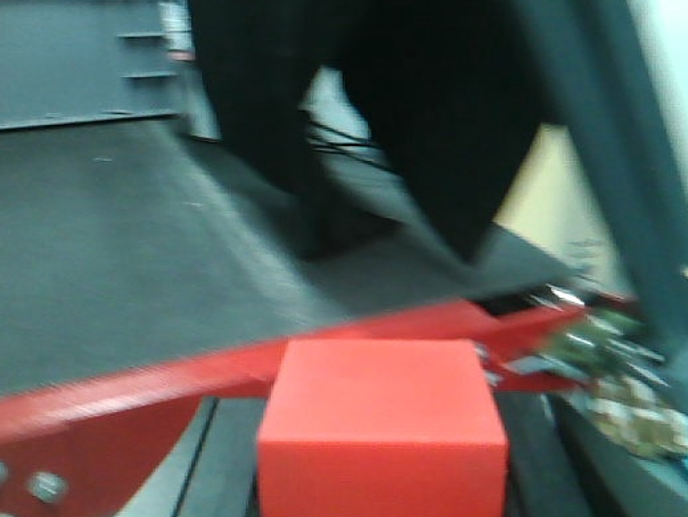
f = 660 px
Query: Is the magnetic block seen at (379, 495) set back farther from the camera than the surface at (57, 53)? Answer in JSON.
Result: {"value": false}
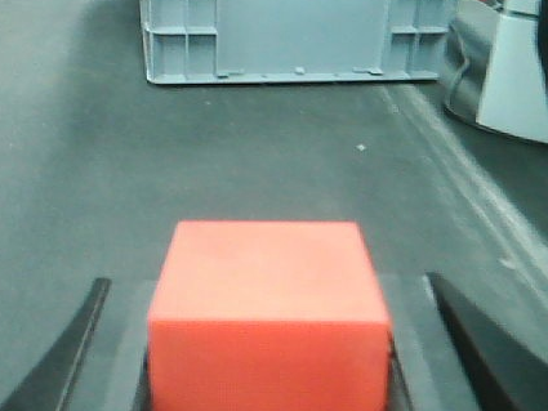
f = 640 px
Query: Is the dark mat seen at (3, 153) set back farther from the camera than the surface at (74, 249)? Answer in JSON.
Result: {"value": true}
